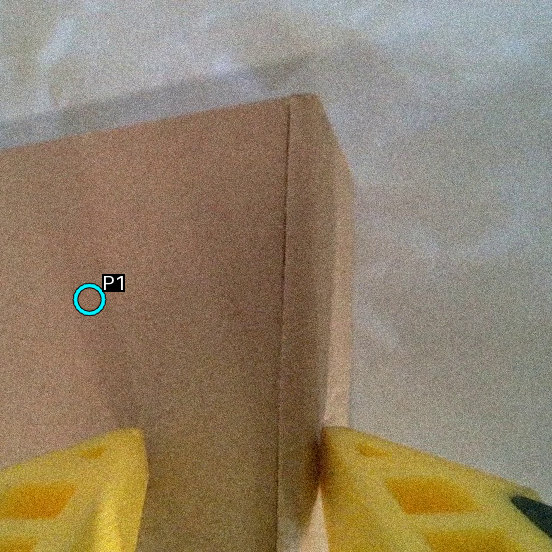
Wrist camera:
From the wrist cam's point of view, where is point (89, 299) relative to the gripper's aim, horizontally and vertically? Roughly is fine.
The horizontal and vertical correction to target point (89, 299) is 3 cm left and 2 cm up.
